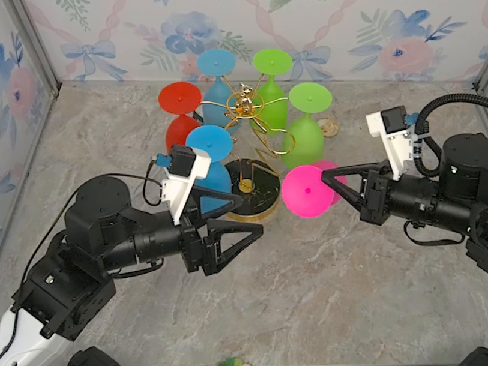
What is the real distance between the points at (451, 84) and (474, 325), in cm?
64.8
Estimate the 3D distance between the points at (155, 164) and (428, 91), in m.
0.938
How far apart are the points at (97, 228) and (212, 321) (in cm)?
47.2
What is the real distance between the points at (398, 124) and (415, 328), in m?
0.482
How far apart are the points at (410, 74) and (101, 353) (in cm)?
102.3
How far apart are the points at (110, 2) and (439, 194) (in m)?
0.859
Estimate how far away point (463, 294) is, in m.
0.879
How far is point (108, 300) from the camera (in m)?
0.500
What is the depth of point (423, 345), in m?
0.821
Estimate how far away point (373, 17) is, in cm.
111.3
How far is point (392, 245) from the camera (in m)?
0.945
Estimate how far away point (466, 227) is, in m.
0.527
